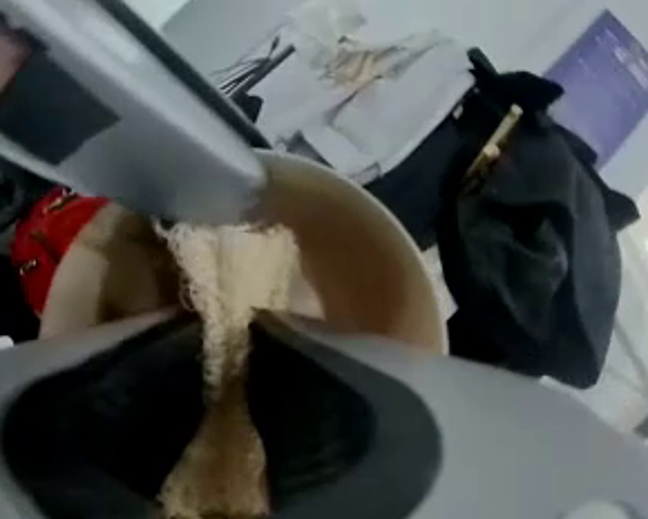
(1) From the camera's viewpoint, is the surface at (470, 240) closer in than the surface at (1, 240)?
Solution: yes
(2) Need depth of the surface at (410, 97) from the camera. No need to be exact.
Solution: about 0.59 metres
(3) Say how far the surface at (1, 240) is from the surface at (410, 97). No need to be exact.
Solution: about 0.97 metres
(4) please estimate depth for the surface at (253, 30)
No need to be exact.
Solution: about 0.85 metres
